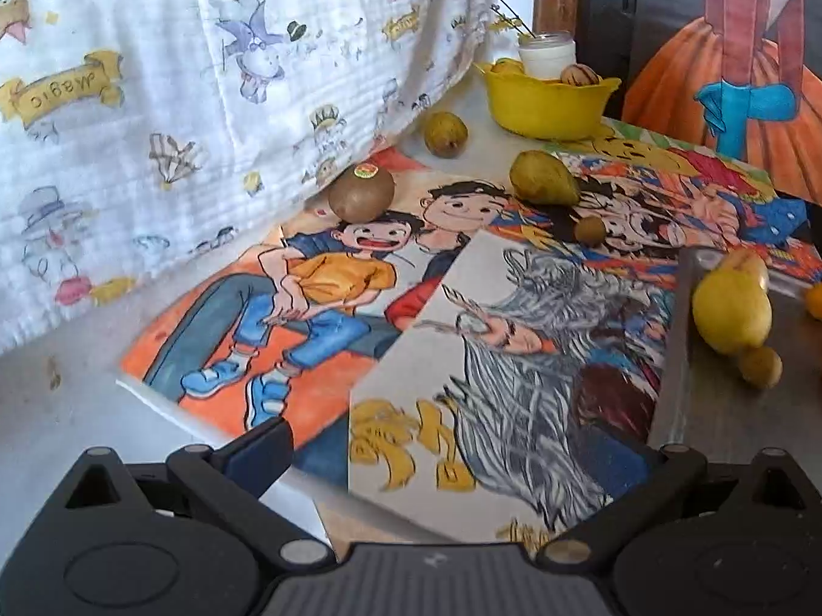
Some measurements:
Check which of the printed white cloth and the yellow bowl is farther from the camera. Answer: The yellow bowl.
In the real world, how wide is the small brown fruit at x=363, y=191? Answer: 59 mm.
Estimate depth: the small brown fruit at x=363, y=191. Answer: 365 mm.
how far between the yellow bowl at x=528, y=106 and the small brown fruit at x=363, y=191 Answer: 324 mm.
